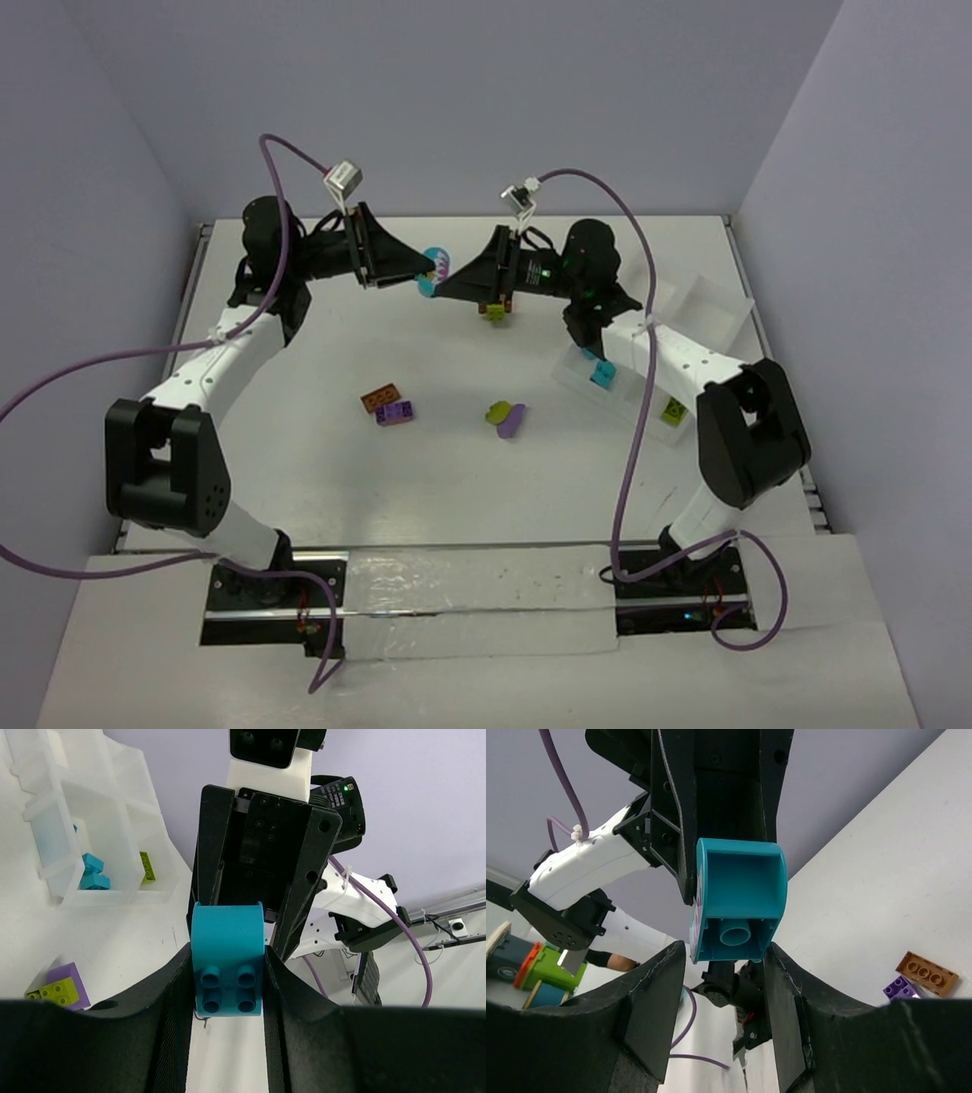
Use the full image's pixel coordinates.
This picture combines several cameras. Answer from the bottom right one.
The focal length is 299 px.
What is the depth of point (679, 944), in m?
0.14
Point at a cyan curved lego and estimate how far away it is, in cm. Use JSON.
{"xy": [737, 897], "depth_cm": 11.1}
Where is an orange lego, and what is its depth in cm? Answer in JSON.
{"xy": [925, 971], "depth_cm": 35.8}
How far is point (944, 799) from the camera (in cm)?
45.5
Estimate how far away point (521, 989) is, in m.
1.99
